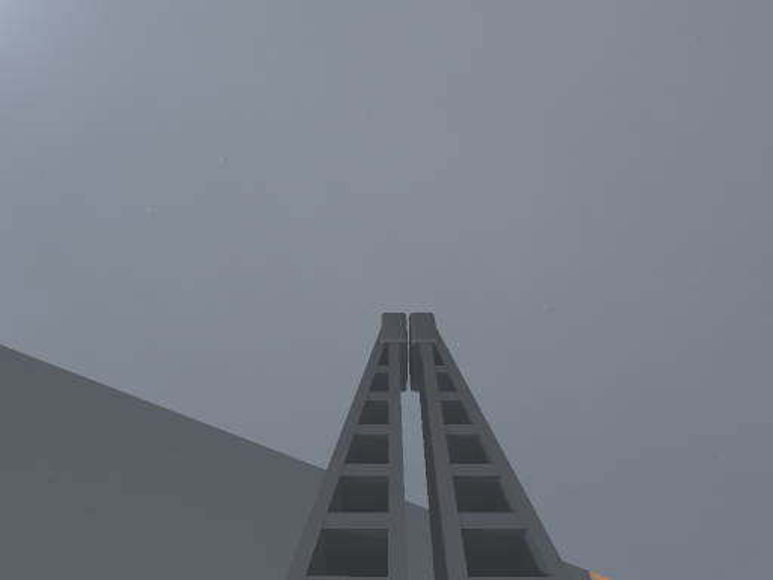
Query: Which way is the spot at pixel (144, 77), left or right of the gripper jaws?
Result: left
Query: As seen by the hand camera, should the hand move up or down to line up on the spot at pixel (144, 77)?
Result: up
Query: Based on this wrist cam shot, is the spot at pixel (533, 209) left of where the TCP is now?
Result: nope
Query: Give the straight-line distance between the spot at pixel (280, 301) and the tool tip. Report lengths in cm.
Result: approx. 16.4 centimetres
